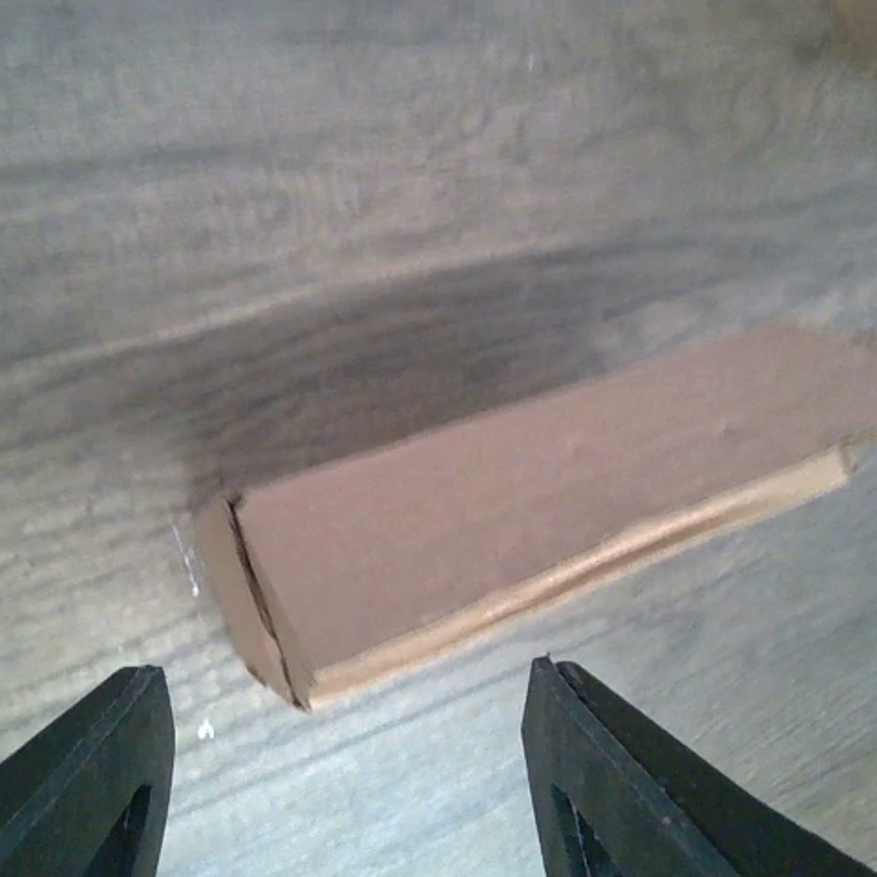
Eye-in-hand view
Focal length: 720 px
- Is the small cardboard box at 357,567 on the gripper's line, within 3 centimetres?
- yes
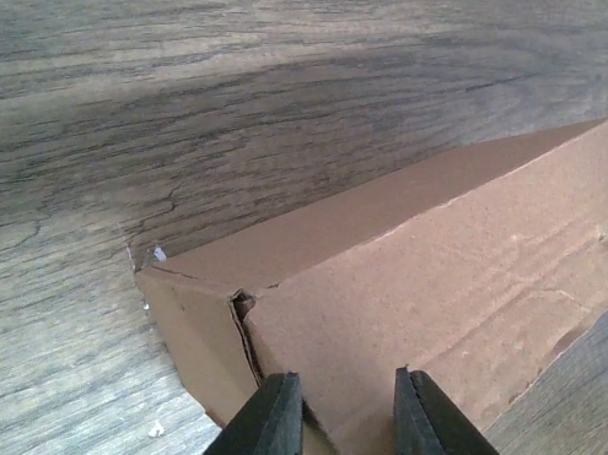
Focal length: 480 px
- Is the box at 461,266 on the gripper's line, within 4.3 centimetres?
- yes
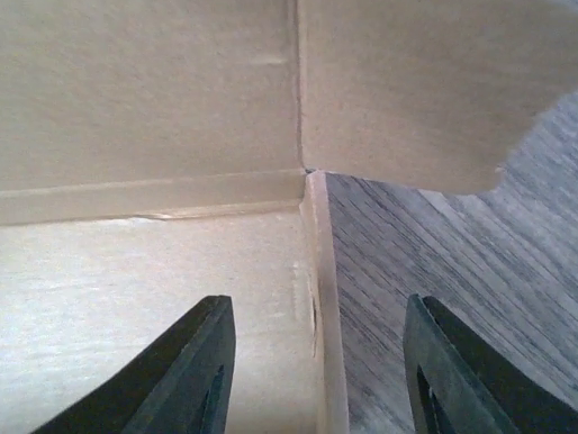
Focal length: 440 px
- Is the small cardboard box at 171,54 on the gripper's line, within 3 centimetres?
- no
